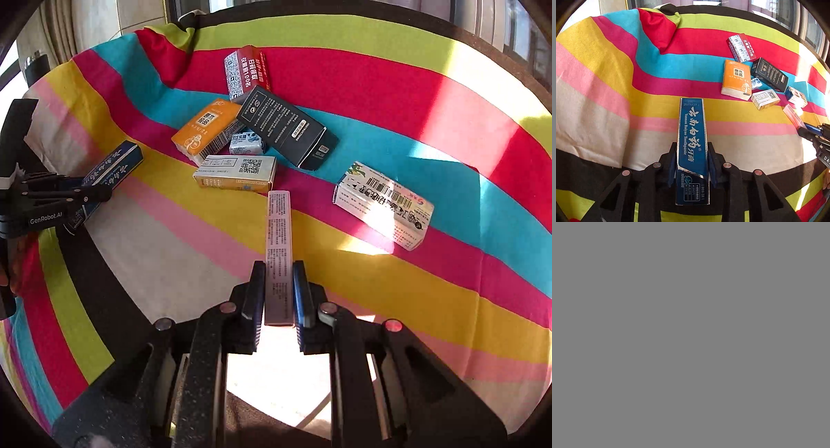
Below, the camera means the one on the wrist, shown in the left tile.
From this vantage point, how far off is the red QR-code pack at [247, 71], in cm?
17.7 cm.
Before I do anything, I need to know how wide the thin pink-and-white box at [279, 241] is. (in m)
0.015 m.
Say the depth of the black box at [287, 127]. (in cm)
15.8 cm.
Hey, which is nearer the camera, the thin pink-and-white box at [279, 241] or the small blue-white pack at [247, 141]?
The thin pink-and-white box.
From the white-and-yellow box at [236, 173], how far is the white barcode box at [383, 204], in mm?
116 mm.
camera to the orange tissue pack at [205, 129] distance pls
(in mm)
191 mm.
